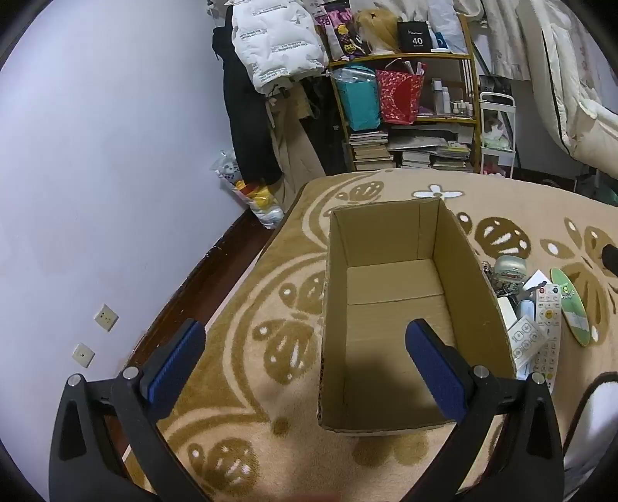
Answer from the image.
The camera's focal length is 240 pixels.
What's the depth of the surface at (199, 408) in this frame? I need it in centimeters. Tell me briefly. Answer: From where the picture was taken, the surface at (199, 408) is about 25.4 centimeters away.
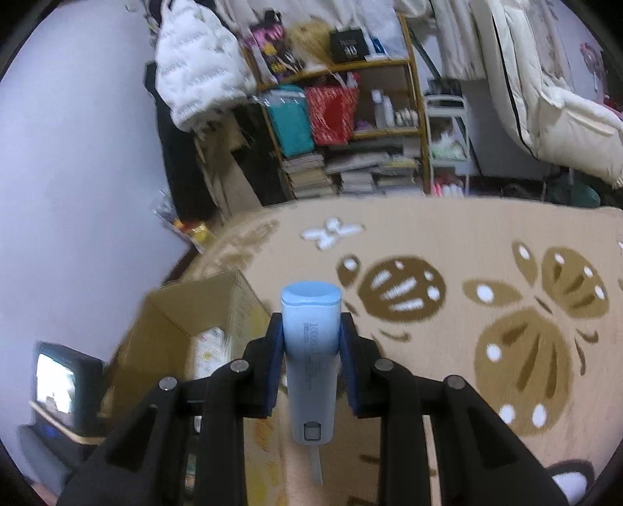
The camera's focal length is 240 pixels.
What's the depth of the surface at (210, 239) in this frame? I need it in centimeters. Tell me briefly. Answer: From where the picture was taken, the surface at (210, 239) is about 115.0 centimeters away.
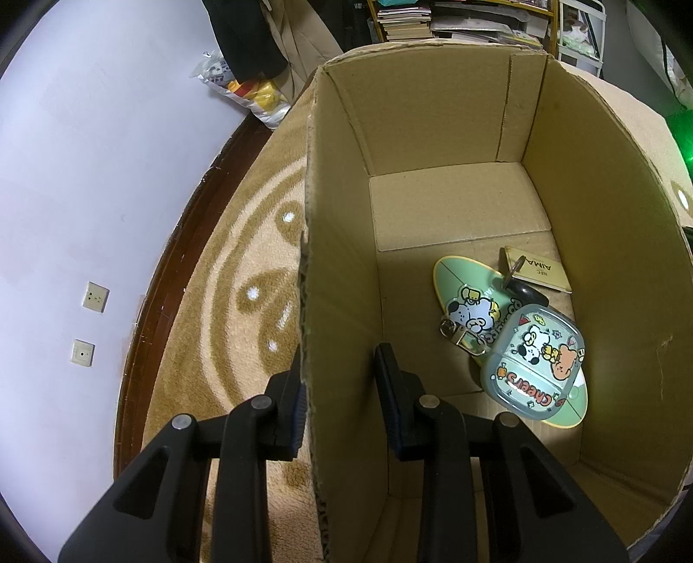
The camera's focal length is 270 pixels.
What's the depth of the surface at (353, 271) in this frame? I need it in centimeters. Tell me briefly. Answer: From where the picture was taken, the surface at (353, 271) is about 11.5 centimeters away.
